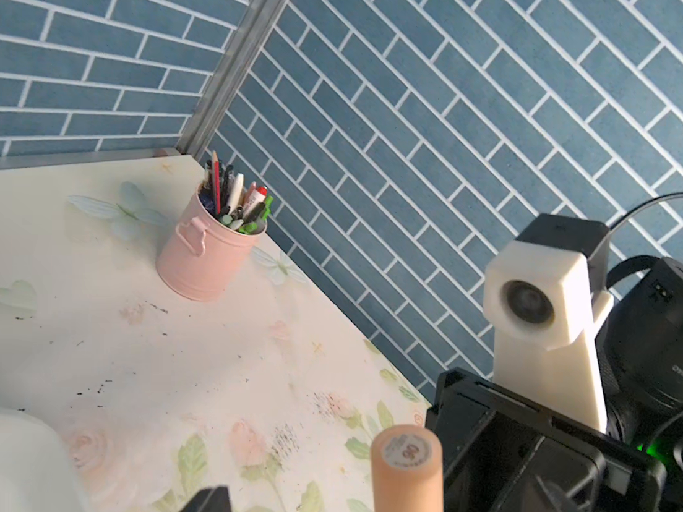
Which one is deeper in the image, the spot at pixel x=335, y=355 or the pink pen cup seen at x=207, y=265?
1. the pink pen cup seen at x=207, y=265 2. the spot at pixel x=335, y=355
2

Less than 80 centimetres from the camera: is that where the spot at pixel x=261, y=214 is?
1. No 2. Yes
2

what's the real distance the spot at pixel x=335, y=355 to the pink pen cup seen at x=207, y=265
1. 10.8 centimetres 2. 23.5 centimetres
2

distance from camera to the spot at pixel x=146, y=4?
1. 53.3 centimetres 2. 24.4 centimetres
1

